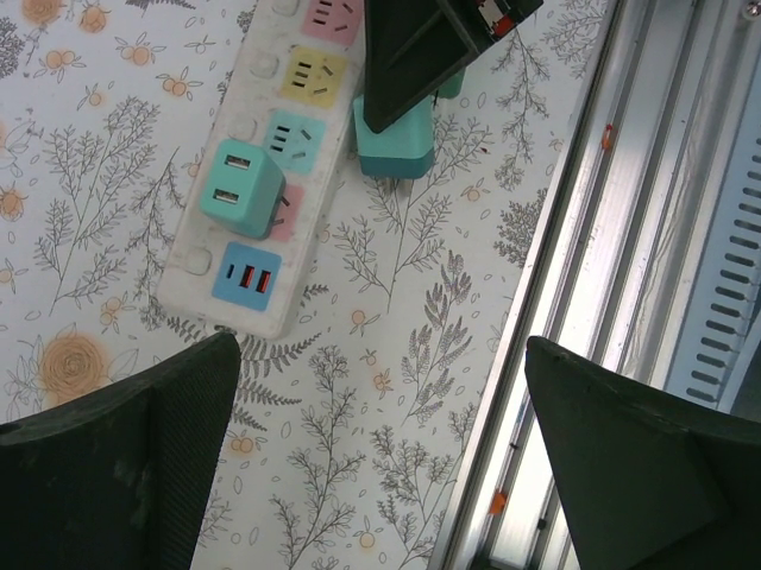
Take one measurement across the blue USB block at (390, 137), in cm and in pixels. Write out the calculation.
Real size ≈ 4.3 cm
Opposite edges: (357, 137), (433, 137)
Size in pixels = 433 - 357 = 76 px
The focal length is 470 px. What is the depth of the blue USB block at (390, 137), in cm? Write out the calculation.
Depth = focal length · real size / size in pixels = 470 · 4.3 / 76 = 26.6 cm
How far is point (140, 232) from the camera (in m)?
0.30
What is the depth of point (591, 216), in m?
0.30
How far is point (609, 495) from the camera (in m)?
0.09
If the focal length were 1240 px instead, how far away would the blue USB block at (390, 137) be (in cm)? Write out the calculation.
Depth = focal length · real size / size in pixels = 1240 · 4.3 / 76 = 70.2 cm
